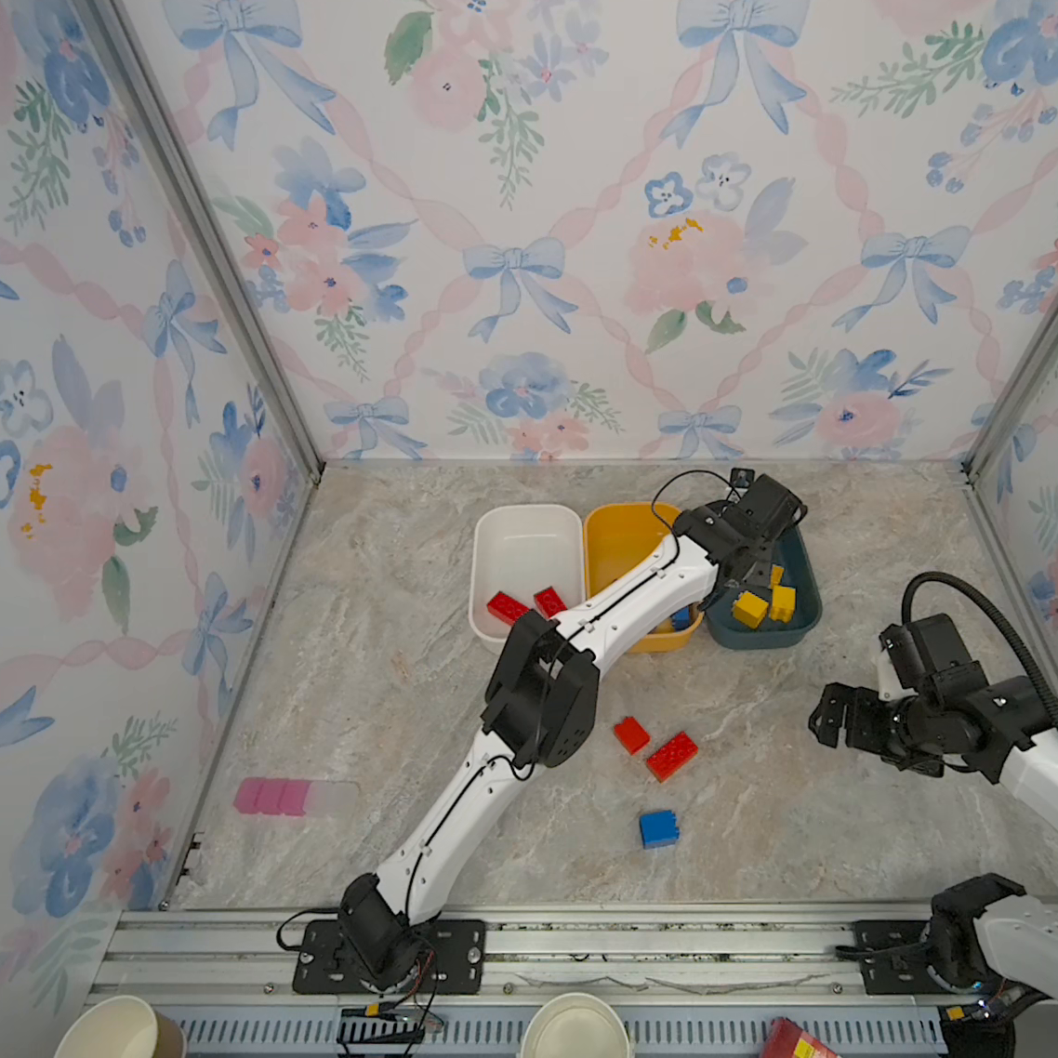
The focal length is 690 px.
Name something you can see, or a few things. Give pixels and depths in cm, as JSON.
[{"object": "blue lego brick", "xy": [661, 827], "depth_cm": 84.4}, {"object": "small red lego brick", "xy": [633, 736], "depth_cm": 91.3}, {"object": "yellow lego brick cube", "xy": [750, 610], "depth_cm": 101.2}]
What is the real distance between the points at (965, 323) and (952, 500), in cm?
30.0
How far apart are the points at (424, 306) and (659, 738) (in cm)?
70.9
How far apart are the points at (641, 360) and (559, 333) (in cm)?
13.9
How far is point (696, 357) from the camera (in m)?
1.104
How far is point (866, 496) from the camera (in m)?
1.193
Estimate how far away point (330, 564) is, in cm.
109.8
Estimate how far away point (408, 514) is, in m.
1.163
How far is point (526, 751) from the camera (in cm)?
62.7
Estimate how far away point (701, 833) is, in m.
0.843
